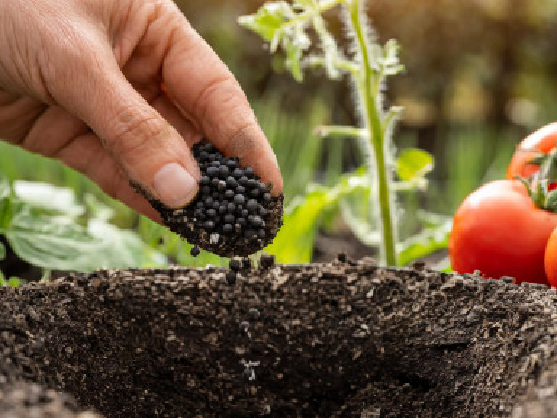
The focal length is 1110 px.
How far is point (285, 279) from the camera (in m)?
0.660
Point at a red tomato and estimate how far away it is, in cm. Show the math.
Pixel: (501, 232)
Edge pixels: (453, 225), (546, 241)
Size in pixels = √((546 − 453)² + (241 − 225)²) = 94 px
Physical size ≈ 6.0 cm
Distance = focal length × physical size ÷ size in pixels = 1110 × 6.0 ÷ 94 = 70.9 cm
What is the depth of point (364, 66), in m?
0.734
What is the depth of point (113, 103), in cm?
63.0
